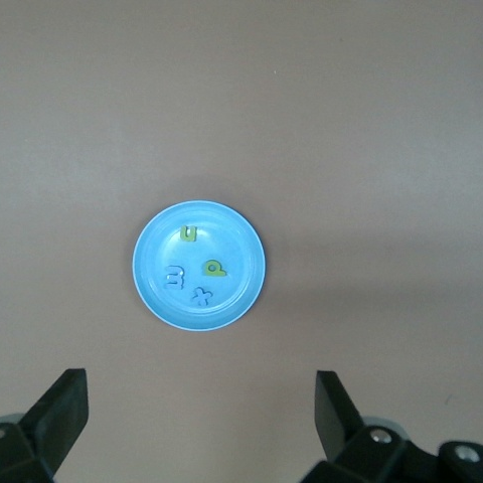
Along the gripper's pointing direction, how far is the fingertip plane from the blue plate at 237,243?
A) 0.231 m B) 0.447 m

B) 0.447 m

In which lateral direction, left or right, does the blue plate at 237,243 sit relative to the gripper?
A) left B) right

B) right

